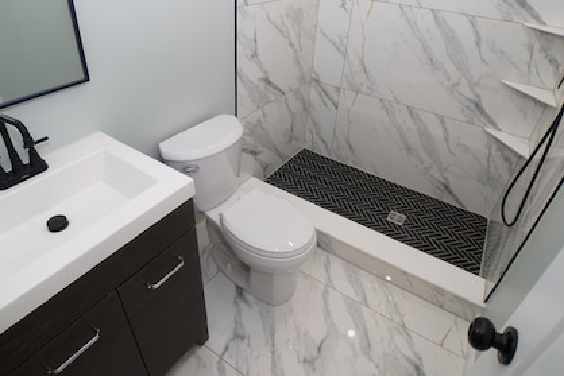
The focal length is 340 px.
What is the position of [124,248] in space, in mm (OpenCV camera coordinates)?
(-420, 156, 918)

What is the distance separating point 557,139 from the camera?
1269mm

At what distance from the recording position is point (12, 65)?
926 mm

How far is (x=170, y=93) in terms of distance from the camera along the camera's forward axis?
143 cm

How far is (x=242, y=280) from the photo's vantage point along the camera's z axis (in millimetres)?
1818

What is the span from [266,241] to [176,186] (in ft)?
1.88

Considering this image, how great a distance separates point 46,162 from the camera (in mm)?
1070

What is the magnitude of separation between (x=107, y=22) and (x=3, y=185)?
1.97ft

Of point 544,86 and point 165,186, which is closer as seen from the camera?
point 165,186

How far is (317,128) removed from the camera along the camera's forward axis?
8.42 ft

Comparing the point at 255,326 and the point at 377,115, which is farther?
the point at 377,115

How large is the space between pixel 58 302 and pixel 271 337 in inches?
41.0

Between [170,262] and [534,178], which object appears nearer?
[170,262]

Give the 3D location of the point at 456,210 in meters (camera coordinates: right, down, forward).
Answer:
(1.12, 0.13, 2.26)

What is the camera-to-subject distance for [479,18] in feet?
5.51

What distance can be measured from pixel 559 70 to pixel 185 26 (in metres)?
1.75

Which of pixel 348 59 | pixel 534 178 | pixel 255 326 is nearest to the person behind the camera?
pixel 534 178

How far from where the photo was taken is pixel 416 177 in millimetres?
2331

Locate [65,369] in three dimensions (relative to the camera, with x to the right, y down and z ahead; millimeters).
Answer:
(-555, 458, 912)

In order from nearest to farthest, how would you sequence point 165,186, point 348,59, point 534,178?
point 165,186, point 534,178, point 348,59

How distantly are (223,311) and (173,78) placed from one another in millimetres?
1127

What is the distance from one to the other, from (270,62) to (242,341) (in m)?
1.45

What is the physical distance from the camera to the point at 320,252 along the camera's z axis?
2.03m
